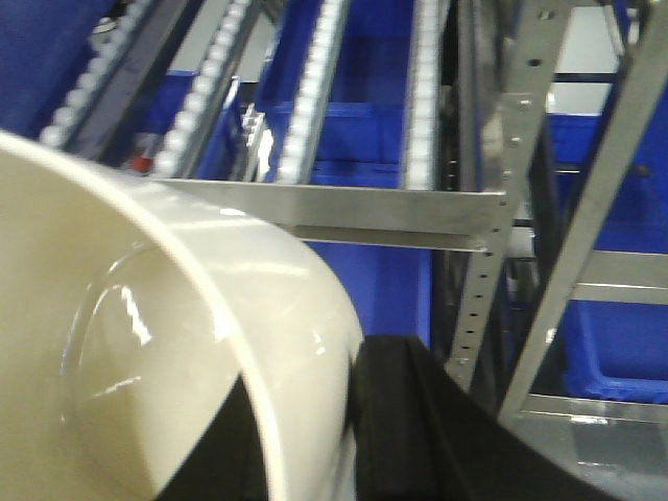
Answer this for the image: the white bin at 158,314 closer to the camera than the surface at 122,181?
Answer:
no
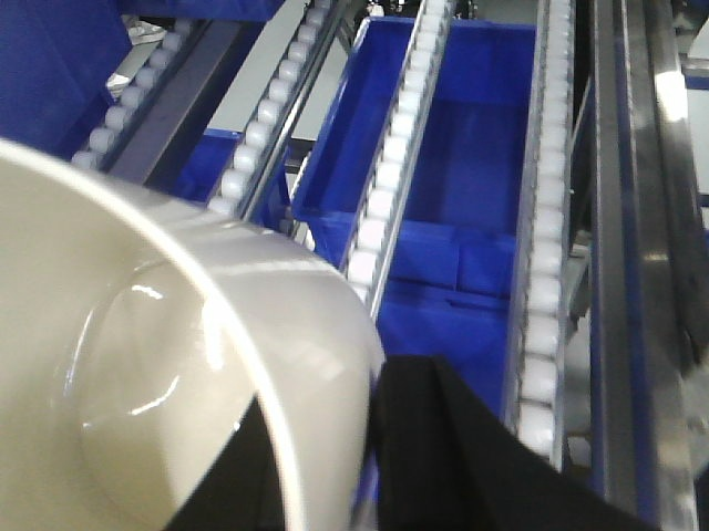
Answer this for the image: the surface at 392,62 closer to the camera than the bin at 167,333?
Answer:
no
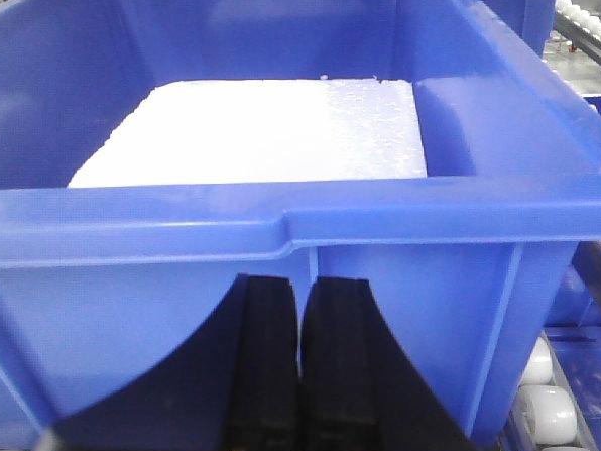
Answer this for the image: the surface at 68,131 closer to the camera than the blue crate at 277,224?
Answer:
no
